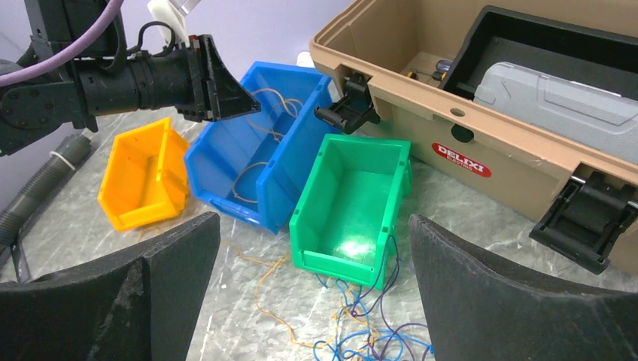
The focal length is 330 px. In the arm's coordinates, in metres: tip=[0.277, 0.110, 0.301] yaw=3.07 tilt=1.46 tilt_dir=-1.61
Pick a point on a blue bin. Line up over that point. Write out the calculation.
Blue bin: pixel (233, 147)
Where the gripper would land: (395, 326)
Gap right in the image ≈ -0.227 m
Gap up in the image ≈ 0.275 m
Image right, in the arm's axes = (cos(yaw), sin(yaw)) = (cos(3.07), sin(3.07)) = (-0.997, 0.072)
Image up, in the arm's axes = (-sin(yaw), cos(yaw)) = (-0.072, -0.997)
Move = gap right · image right + gap up · image up = -0.227 · (-0.997, 0.072) + 0.275 · (-0.072, -0.997) = (0.207, -0.291) m
Goal = tip + move = (0.277, 0.110) + (0.207, -0.291) = (0.484, -0.181) m
Distance to move = √(0.207² + (-0.291)²) = 0.357 m
Already lined up (within 0.02 m)? 0.357 ≥ 0.02, so no
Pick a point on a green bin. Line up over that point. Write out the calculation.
Green bin: pixel (360, 180)
Where the gripper would land: (395, 326)
Gap right in the image ≈ -0.030 m
Gap up in the image ≈ 0.206 m
Image right, in the arm's axes = (cos(yaw), sin(yaw)) = (cos(3.07), sin(3.07)) = (-0.997, 0.072)
Image up, in the arm's axes = (-sin(yaw), cos(yaw)) = (-0.072, -0.997)
Move = gap right · image right + gap up · image up = -0.030 · (-0.997, 0.072) + 0.206 · (-0.072, -0.997) = (0.015, -0.208) m
Goal = tip + move = (0.277, 0.110) + (0.015, -0.208) = (0.292, -0.098) m
Distance to move = √(0.015² + (-0.208)²) = 0.209 m
Already lined up (within 0.02 m)? 0.209 ≥ 0.02, so no
